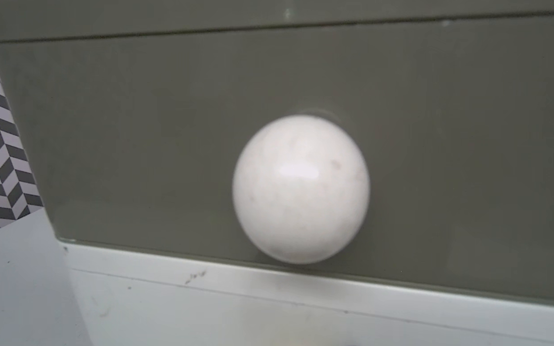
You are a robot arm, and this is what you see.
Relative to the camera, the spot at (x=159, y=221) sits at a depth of 9 cm.
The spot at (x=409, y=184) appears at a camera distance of 7 cm.
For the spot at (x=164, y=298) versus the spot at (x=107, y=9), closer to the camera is the spot at (x=107, y=9).
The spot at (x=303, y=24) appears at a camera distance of 7 cm.
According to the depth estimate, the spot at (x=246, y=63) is 7 cm from the camera.
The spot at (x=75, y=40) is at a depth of 8 cm.
